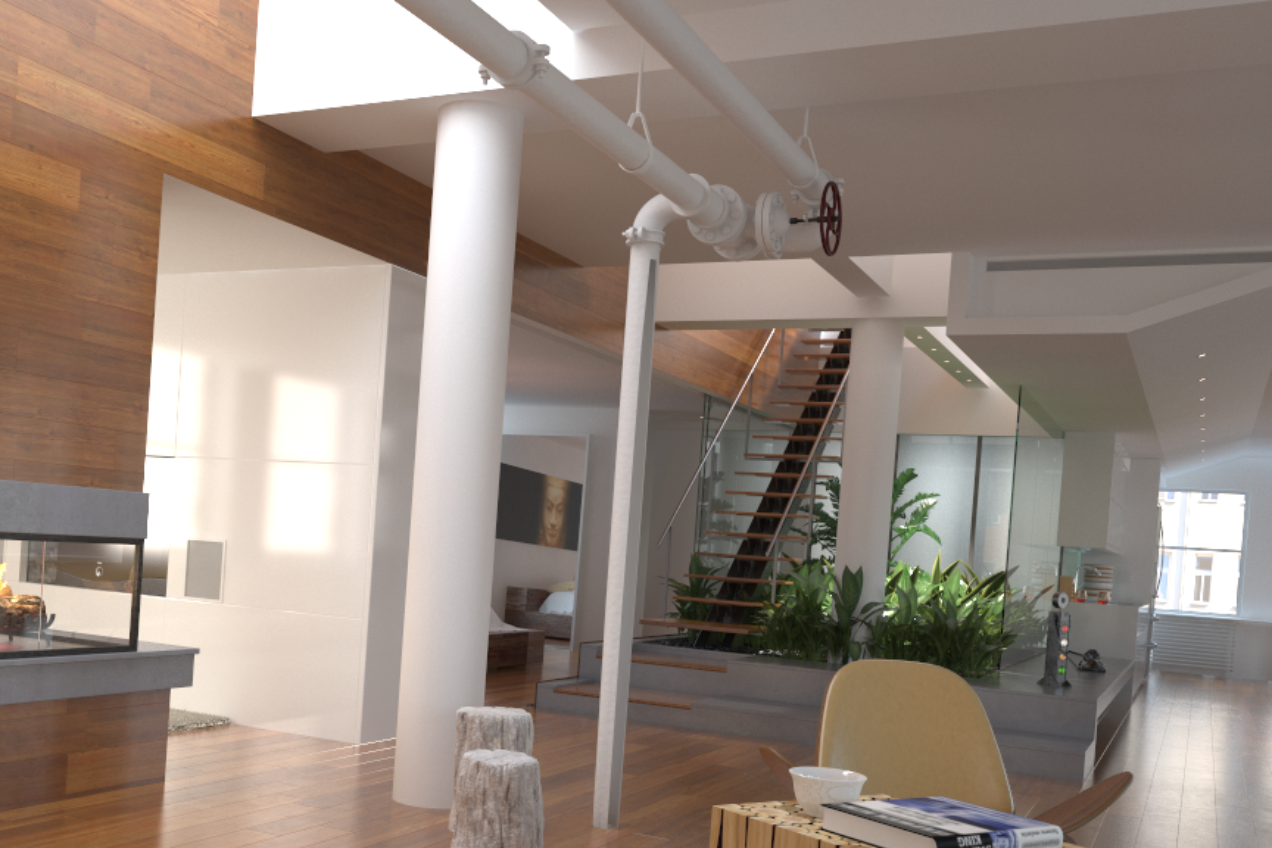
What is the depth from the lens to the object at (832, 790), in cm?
259.2
